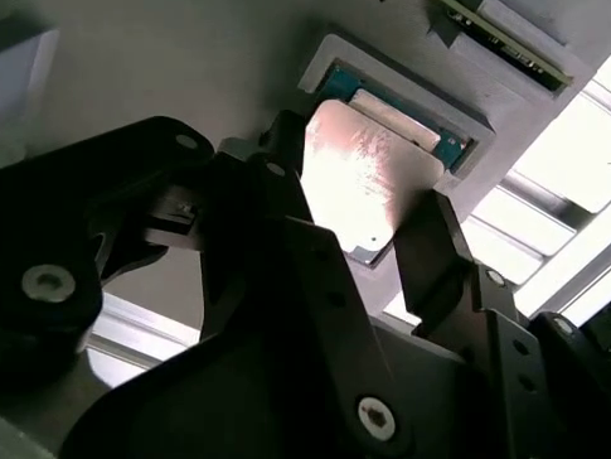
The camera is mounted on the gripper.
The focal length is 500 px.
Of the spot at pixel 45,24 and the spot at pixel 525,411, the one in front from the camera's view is the spot at pixel 525,411.
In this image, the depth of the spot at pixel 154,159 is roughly 4.0 inches.
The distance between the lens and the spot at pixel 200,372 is 2.8 inches.
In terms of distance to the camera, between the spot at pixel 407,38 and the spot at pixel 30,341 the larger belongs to the spot at pixel 407,38.
